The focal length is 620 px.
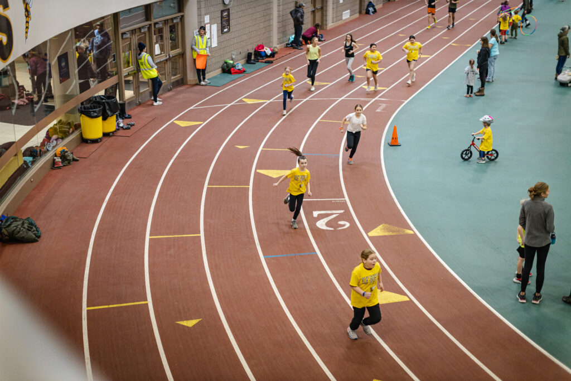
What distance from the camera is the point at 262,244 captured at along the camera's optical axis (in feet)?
41.9

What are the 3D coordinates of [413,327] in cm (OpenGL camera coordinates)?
(210, -226, -1019)

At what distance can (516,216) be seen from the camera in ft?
46.0

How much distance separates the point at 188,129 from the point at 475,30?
22.9m

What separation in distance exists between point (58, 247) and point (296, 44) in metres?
21.6

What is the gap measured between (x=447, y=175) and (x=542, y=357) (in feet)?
24.7

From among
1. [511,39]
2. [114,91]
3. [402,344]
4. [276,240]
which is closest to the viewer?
[402,344]

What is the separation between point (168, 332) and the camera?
985 cm

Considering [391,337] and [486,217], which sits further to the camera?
[486,217]

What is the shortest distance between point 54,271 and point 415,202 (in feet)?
26.9

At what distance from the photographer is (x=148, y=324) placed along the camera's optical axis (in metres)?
10.1

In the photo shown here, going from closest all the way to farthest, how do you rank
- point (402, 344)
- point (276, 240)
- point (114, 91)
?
point (402, 344)
point (276, 240)
point (114, 91)

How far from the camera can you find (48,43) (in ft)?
51.2

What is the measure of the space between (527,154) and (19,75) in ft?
44.3

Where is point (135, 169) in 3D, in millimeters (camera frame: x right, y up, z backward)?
(-3977, 561, -16391)

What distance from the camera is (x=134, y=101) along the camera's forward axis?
21844 millimetres

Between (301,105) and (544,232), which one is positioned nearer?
(544,232)

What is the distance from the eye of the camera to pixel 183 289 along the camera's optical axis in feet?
36.3

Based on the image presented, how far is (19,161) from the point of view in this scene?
1417 centimetres

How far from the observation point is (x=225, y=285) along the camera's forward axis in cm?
1124

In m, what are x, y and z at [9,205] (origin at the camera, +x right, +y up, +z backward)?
(-5.96, -0.32, -13.35)

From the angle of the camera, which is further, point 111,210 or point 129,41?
point 129,41

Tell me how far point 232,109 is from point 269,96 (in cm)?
226
